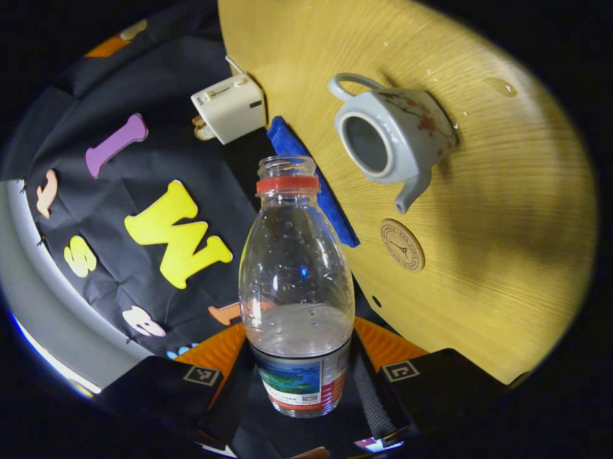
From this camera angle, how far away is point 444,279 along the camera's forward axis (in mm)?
240

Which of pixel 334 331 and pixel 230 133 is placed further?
pixel 230 133

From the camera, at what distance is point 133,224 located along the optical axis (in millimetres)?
517

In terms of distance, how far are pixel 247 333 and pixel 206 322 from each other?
0.779 m

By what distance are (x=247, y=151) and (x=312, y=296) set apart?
586 millimetres

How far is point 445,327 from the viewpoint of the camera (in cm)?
27.6

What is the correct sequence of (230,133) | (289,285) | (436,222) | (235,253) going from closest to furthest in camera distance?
(289,285), (436,222), (230,133), (235,253)

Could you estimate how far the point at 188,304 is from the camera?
63.4 cm

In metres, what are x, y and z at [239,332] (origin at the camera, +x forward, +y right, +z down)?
(0.103, -0.041, 0.071)

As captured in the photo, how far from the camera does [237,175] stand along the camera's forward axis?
55.5cm

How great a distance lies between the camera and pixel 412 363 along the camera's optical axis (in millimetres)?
61

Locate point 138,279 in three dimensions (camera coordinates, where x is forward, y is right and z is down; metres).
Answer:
(0.567, -0.657, 0.221)

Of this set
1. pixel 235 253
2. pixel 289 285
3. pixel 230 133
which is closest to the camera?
pixel 289 285

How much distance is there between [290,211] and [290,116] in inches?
17.02

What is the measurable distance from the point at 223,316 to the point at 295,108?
80.4cm

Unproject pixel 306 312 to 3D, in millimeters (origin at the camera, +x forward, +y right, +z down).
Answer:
(82, 0, 42)

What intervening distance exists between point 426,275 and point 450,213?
156 mm

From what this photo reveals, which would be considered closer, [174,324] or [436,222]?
[436,222]

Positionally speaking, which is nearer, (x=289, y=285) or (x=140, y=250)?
(x=289, y=285)

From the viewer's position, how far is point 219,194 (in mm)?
556

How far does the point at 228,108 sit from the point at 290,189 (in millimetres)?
479

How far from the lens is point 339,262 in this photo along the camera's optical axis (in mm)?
94

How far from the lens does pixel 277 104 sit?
0.416 m
